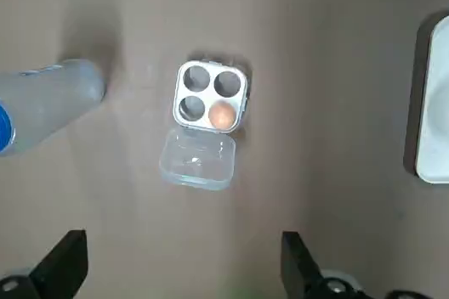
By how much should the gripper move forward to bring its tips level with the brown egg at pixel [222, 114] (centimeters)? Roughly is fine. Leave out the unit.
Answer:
34
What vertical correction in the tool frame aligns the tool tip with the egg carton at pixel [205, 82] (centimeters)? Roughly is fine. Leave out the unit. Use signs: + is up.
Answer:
8
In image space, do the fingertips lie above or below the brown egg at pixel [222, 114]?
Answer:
Below.
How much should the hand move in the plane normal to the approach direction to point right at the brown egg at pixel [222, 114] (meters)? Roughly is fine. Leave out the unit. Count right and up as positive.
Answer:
[0.03, 0.03]
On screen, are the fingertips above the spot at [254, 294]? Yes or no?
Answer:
Yes.
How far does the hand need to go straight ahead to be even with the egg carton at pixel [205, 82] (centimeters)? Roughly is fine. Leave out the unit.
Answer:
37
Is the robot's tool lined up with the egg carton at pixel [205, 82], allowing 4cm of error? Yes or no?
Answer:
No.
